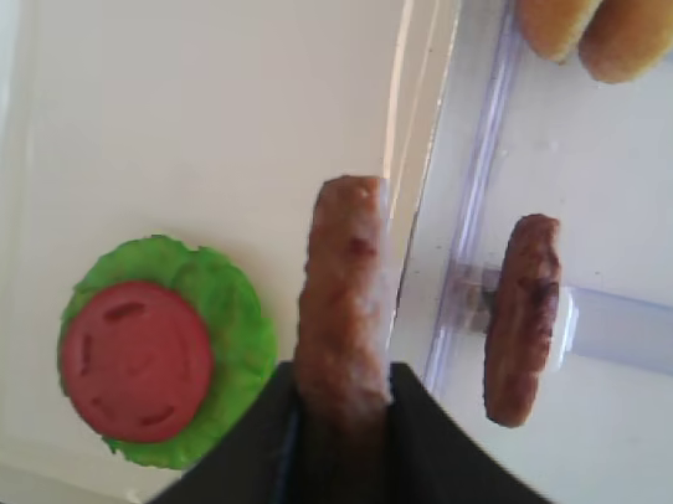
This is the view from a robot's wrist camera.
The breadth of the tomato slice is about 8.0 cm.
